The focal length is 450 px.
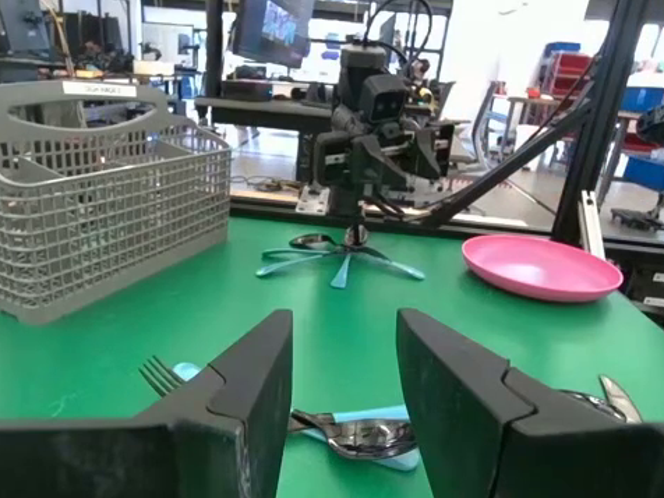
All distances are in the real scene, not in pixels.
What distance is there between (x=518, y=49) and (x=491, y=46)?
289 millimetres

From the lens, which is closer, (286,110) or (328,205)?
(328,205)

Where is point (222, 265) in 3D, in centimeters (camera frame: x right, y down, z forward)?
(-13.8, 2.1, 56.0)

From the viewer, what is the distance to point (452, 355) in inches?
3.16

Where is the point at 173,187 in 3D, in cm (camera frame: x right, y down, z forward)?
(-18.5, -7.1, 51.9)

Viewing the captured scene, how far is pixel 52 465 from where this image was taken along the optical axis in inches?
1.34

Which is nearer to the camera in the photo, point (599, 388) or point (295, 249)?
point (599, 388)

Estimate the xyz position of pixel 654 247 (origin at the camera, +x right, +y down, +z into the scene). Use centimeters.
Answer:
(53.1, -0.2, 76.7)

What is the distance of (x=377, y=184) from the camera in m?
0.55

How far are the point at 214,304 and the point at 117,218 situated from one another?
13.1 centimetres

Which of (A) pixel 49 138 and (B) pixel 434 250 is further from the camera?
(B) pixel 434 250

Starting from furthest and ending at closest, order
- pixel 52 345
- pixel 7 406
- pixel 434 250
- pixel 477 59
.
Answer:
pixel 477 59 > pixel 434 250 > pixel 52 345 > pixel 7 406

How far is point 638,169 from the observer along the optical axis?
13.142ft

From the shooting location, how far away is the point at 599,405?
37.4 centimetres

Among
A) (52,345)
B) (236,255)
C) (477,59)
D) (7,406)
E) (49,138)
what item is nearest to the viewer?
(7,406)

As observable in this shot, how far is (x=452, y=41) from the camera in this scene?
4.82 meters

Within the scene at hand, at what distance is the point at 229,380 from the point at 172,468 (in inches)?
1.34

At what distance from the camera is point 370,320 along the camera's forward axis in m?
0.47

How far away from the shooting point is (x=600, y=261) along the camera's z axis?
0.62 m

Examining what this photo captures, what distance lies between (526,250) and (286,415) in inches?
26.02

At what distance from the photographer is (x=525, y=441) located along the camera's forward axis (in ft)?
0.18

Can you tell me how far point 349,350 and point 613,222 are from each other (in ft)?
13.82

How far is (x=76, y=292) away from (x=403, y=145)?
409 millimetres
